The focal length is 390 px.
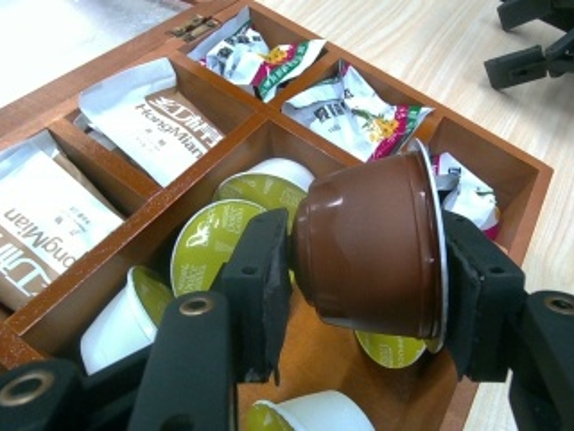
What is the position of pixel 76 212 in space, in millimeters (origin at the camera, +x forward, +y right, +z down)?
(160, -83, -1)

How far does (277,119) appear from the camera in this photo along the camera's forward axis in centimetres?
17.9

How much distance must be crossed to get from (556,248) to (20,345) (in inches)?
10.25

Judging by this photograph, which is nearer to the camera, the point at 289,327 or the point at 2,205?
the point at 2,205

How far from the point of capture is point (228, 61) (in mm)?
211

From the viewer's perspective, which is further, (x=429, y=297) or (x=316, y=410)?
(x=316, y=410)

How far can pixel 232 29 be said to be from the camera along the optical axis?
22.1 cm

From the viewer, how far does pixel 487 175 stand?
0.200 metres

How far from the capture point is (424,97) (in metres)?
0.200

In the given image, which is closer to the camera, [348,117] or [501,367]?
[501,367]

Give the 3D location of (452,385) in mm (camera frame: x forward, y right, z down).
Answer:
(128, 57, 58)

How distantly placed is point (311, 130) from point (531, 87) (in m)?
0.238

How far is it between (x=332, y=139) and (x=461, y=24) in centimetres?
25.0

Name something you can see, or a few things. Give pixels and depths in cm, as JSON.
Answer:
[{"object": "crumpled packets", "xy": [356, 112], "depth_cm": 20.0}, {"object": "brown capsule", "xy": [370, 243], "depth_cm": 8.4}, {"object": "wooden box", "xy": [513, 180], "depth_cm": 19.2}, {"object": "green-lidded capsule", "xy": [391, 349], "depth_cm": 15.5}]

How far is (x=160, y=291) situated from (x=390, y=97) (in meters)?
0.149

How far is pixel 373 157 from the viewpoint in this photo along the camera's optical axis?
7.50 inches

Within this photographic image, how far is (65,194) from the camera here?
6.35 inches

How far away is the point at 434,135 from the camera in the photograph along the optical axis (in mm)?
198
